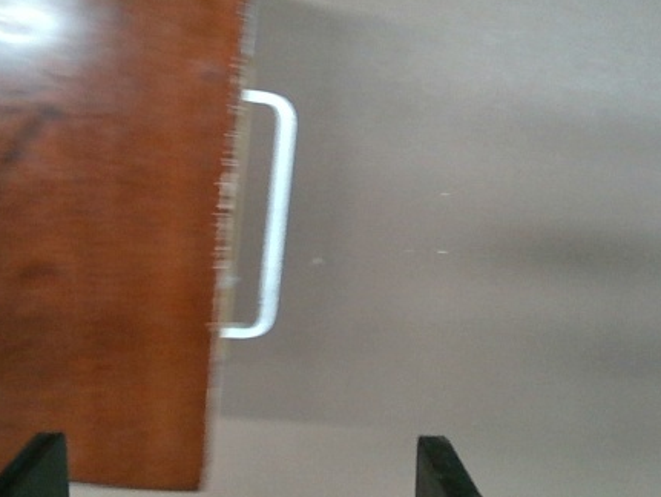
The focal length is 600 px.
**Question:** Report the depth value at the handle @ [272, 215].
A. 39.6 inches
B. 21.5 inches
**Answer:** B. 21.5 inches

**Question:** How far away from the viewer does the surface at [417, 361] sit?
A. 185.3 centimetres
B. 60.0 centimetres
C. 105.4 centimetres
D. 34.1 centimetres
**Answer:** B. 60.0 centimetres

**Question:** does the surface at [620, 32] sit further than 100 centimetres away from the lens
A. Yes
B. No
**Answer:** B. No

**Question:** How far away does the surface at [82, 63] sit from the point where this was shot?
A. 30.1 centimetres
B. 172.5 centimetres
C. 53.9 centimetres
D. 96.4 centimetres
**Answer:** A. 30.1 centimetres

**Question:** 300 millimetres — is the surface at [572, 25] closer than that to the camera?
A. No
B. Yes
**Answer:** A. No

